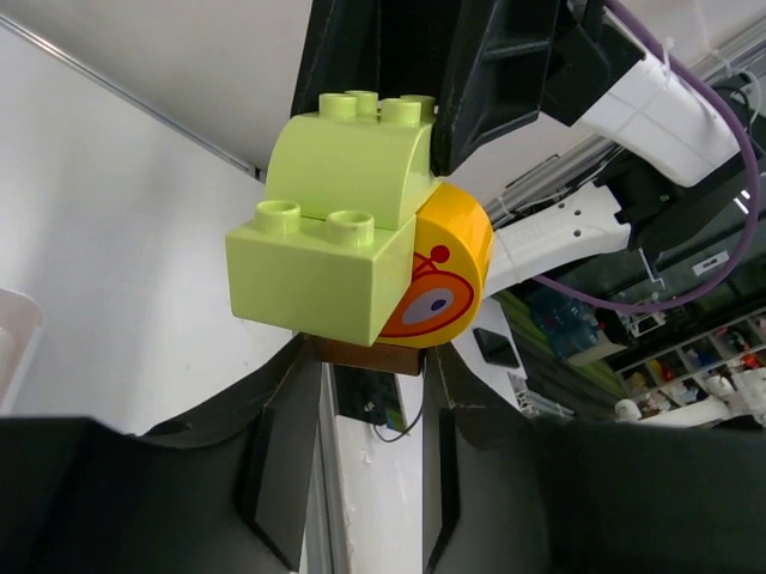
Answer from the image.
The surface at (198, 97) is 1.7 centimetres above the work surface.
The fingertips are 25.7 centimetres off the work surface.
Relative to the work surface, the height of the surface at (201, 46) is 7.5 centimetres.
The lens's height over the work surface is 34.0 centimetres.
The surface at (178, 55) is 4.8 centimetres above the work surface.
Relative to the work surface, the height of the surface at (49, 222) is 0.0 centimetres.
